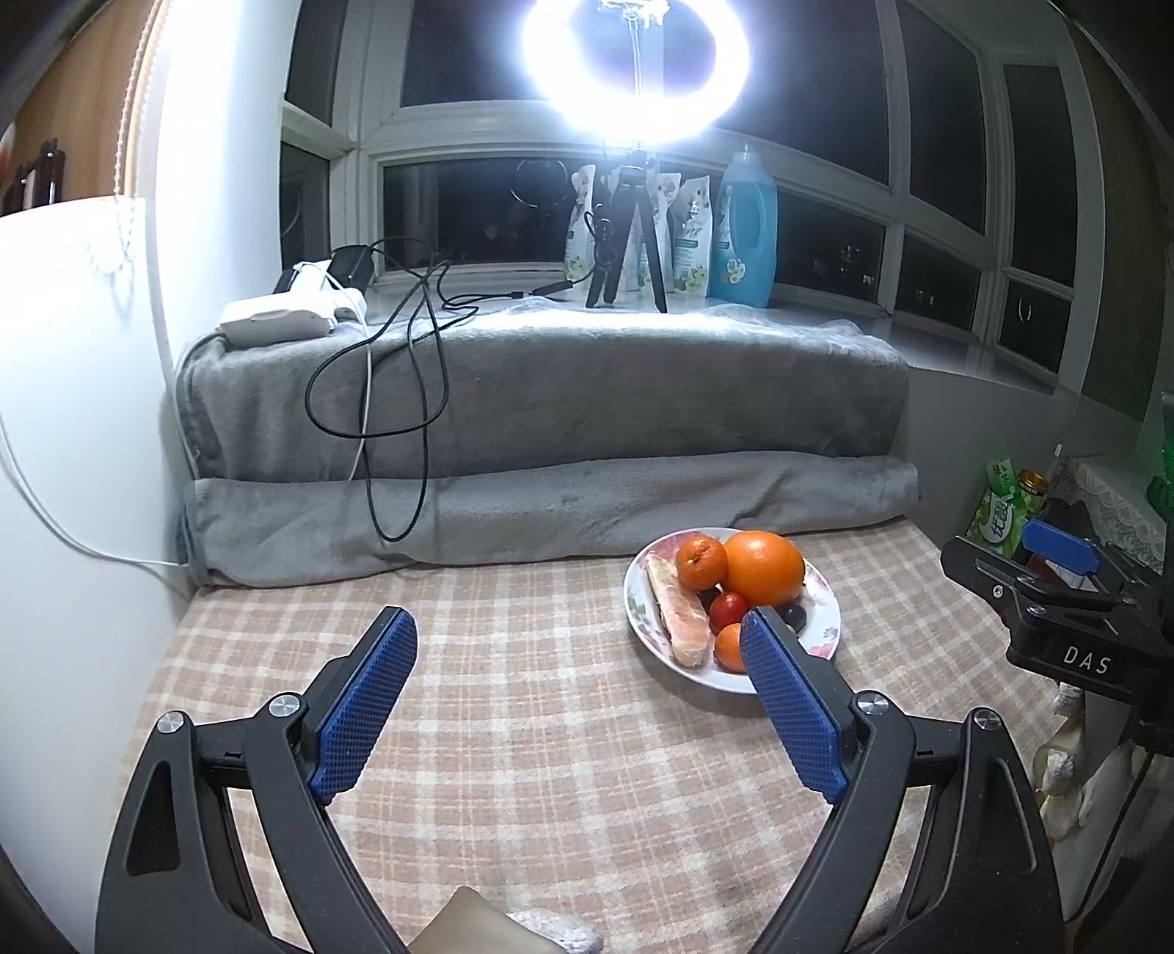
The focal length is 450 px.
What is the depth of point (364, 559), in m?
0.376
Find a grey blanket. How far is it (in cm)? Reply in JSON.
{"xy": [246, 534], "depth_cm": 34.5}
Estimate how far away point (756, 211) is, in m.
0.604
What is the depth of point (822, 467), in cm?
44.9
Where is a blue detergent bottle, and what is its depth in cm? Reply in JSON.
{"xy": [748, 200], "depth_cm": 60.5}
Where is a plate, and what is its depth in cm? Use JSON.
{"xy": [821, 634], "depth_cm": 29.9}
